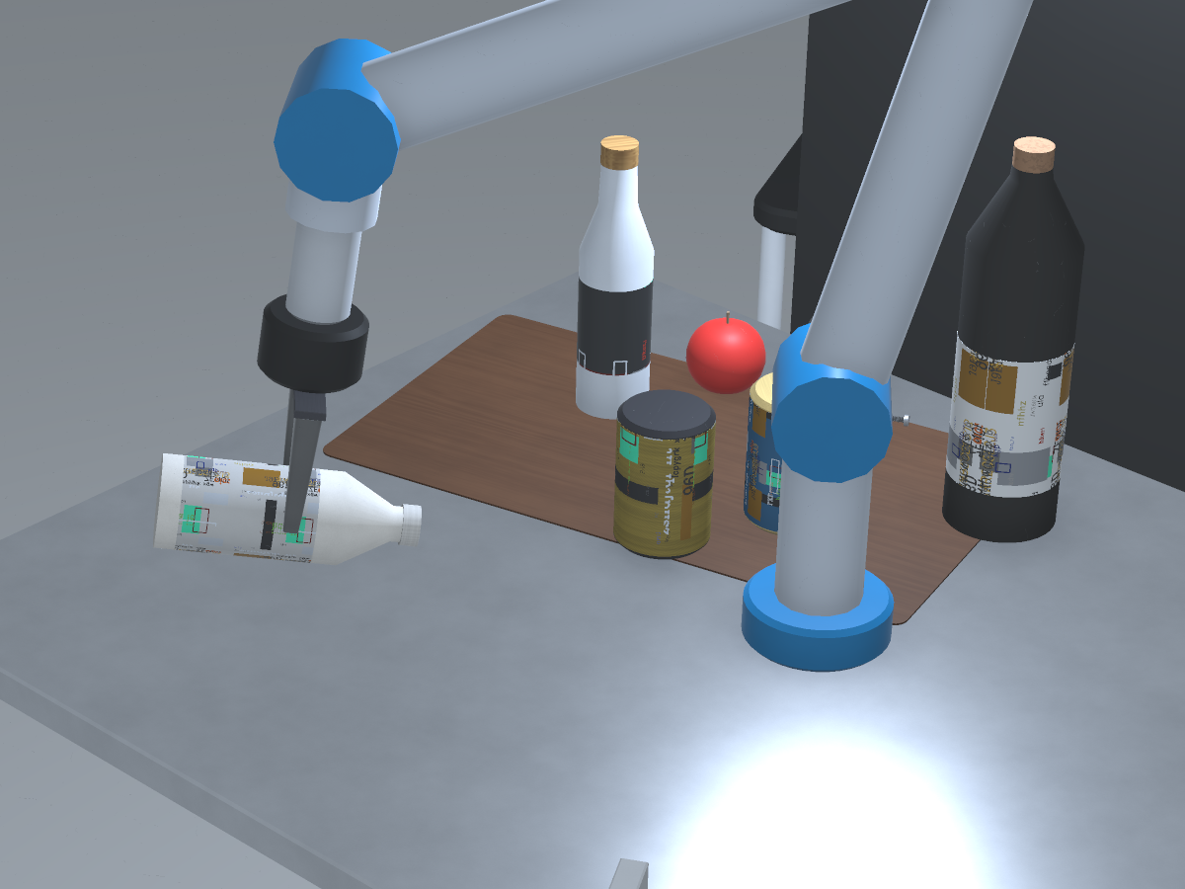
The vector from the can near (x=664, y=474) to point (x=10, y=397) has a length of 1.95 m.
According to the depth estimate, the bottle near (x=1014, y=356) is 2.38 m from the camera.
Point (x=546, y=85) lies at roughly 2.12 m from the camera.
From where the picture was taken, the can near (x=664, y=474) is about 2.39 m away.
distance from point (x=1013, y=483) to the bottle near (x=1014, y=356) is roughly 0.11 m
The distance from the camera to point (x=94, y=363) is 4.25 m.
